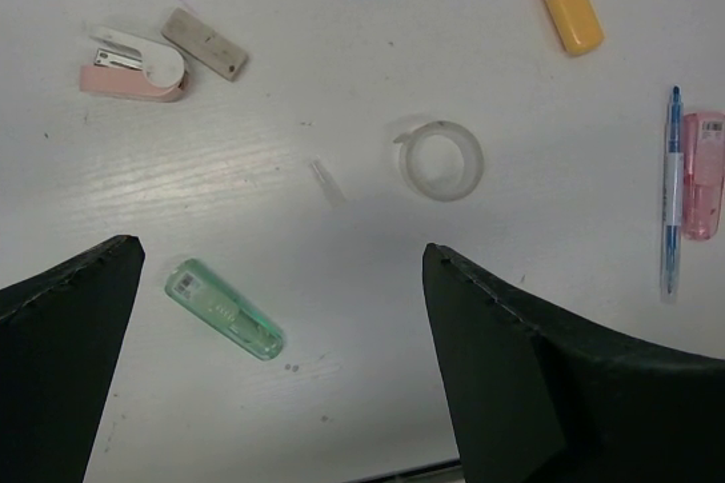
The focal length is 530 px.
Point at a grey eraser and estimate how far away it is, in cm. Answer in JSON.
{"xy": [204, 46], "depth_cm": 33.0}
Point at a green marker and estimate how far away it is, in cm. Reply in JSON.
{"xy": [227, 312], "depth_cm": 33.1}
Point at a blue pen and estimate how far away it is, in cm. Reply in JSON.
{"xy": [673, 190], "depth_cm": 34.6}
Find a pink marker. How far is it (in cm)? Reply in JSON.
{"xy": [707, 172], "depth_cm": 33.8}
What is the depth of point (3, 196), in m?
0.339
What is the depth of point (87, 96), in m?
0.340
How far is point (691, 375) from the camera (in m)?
0.048
